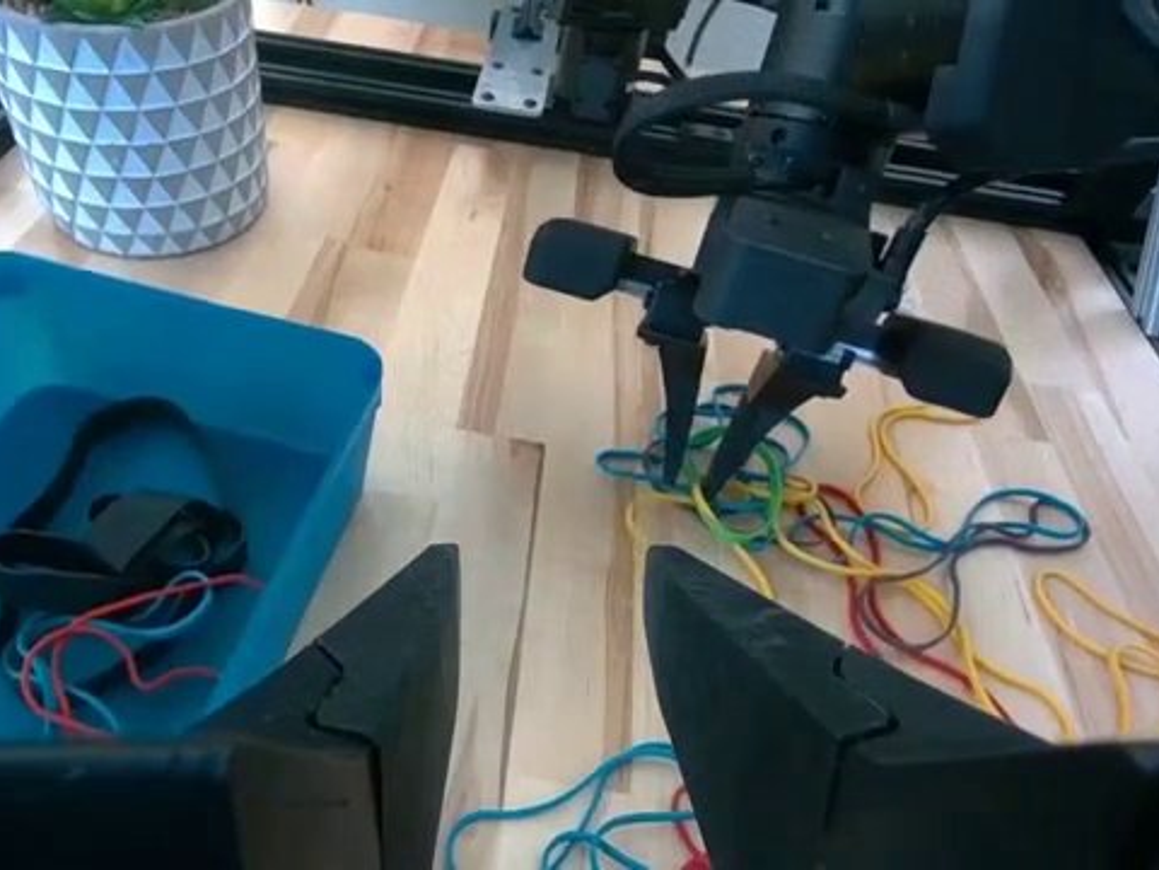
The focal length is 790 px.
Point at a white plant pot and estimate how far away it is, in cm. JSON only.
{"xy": [131, 105], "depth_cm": 36.7}
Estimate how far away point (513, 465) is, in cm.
36.2
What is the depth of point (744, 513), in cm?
35.4
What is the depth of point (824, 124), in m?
0.274
